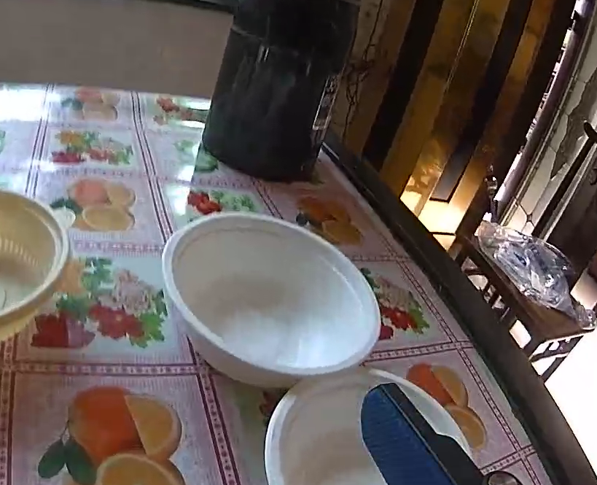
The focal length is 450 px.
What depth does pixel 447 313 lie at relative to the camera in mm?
438

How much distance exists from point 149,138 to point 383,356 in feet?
1.214

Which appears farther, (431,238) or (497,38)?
(497,38)

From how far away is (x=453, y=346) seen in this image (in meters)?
0.397

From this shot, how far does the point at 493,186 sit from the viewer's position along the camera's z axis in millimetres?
1779

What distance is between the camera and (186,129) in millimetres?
572

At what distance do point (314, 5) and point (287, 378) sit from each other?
0.371 meters

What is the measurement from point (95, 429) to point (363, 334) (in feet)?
0.578

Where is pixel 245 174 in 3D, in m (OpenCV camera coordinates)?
(-0.061, -0.079, 0.521)

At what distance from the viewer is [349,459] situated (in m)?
0.258

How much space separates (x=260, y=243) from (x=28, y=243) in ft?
0.570

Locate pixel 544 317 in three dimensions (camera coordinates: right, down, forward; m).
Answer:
(0.724, 0.197, 1.141)

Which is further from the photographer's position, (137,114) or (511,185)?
(511,185)

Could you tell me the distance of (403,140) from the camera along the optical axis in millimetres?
1456

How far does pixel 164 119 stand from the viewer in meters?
0.574

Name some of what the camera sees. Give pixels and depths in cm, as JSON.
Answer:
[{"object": "large white bowl", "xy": [270, 300], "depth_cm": 34.7}, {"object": "black kettle", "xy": [281, 71], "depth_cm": 47.0}]

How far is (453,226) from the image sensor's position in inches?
68.15

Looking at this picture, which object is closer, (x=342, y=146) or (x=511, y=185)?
(x=342, y=146)
